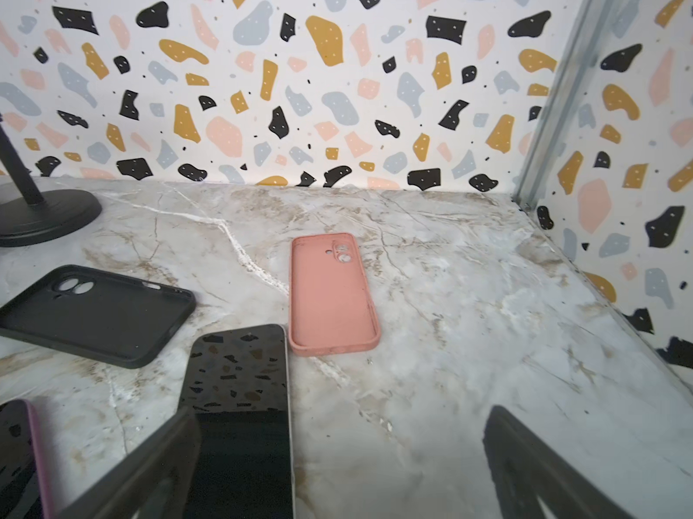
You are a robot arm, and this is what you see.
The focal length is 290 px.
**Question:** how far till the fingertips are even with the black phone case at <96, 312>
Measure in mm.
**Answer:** around 149 mm

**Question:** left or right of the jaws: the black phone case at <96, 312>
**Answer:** left

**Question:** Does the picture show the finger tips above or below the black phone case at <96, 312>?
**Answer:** below

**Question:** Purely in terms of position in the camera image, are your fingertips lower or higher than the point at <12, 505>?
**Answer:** higher

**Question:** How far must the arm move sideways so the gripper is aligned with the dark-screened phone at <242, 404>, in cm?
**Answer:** 6.3 cm left

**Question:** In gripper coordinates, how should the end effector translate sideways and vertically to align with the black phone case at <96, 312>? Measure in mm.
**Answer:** 214 mm left, 70 mm down

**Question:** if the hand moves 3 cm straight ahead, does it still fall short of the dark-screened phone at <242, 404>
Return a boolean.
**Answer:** true

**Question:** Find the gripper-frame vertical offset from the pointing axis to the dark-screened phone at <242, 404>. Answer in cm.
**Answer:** 7.9 cm down

